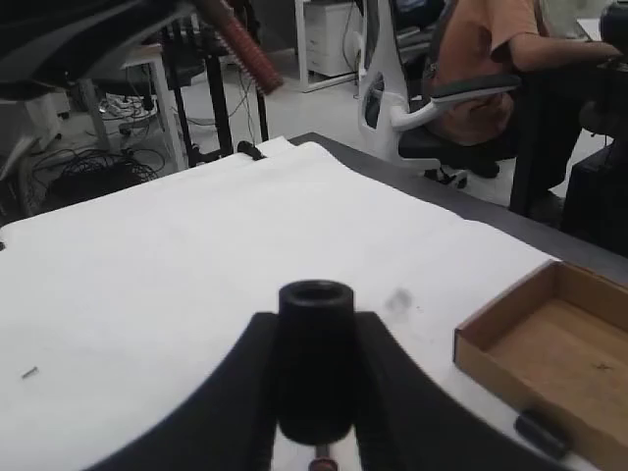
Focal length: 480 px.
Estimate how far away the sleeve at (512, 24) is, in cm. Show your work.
Real span ≈ 12.9 cm
Edges: (489, 27), (537, 22)
Apparent span = √((537 - 489)² + (27 - 22)²) = 48 px
Distance = focal length · real span / apparent span = 480 · 12.9 / 48 = 129.0 cm
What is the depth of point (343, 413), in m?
0.114
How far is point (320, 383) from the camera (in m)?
0.110
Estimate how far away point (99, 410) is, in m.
0.398
